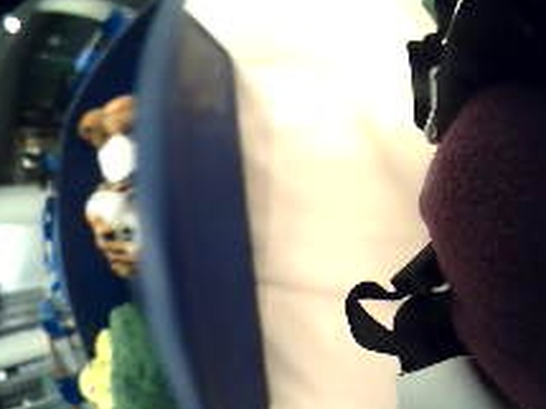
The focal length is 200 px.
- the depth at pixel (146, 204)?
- about 2.6 inches
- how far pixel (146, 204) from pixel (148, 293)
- about 1.5 inches
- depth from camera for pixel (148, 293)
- about 2.5 inches
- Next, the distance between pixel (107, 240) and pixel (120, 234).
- about 0.6 inches
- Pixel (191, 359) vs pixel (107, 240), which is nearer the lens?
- pixel (191, 359)
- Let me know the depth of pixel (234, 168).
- about 5.2 inches
